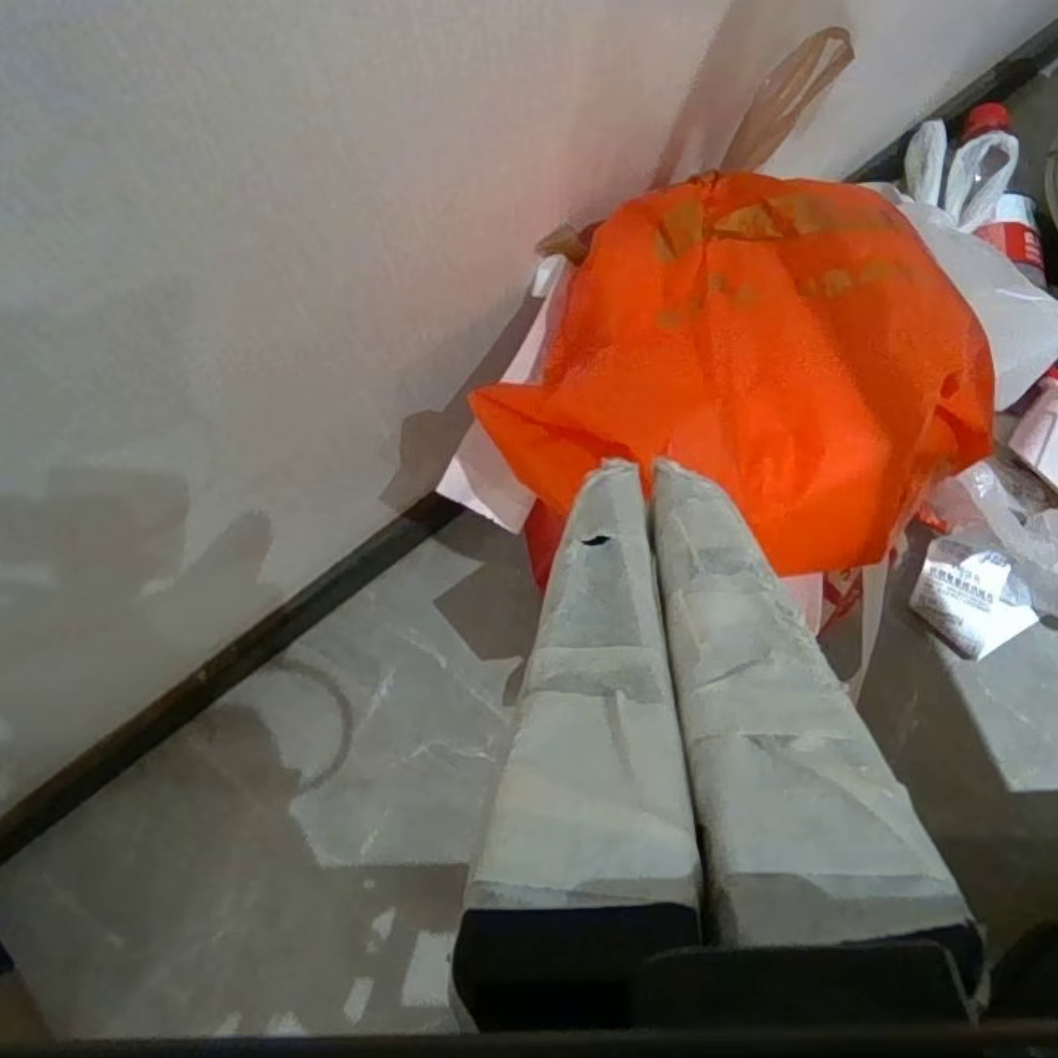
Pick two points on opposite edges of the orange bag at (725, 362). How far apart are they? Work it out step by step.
True size ≈ 19.5 cm
Edge pixels: (596, 232), (894, 531)
Size in the image = √((894 - 596)² + (531 - 232)²) = 422 px
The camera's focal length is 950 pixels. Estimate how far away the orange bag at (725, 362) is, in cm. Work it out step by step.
Depth = focal length · true size / size in the image = 950 · 19.5 / 422 = 43.9 cm
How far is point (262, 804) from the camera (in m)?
0.668
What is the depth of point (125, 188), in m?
0.286
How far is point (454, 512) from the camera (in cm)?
71.8
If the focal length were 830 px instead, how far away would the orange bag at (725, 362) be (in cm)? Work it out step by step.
Depth = focal length · true size / size in the image = 830 · 19.5 / 422 = 38.4 cm
